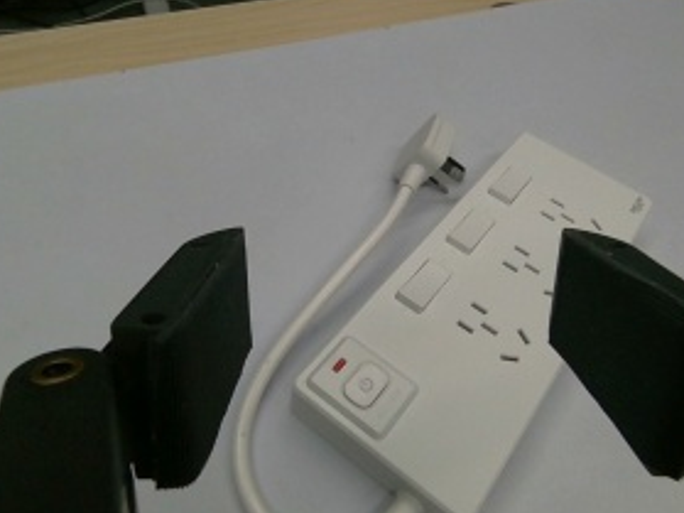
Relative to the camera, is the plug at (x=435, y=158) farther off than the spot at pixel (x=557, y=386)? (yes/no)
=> yes
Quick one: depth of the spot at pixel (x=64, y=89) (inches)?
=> 13.7
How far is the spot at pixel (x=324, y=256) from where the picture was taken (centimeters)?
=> 28.5
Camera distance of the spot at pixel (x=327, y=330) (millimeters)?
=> 260
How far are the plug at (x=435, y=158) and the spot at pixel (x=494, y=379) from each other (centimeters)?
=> 12.8
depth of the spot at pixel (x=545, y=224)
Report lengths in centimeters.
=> 27.6
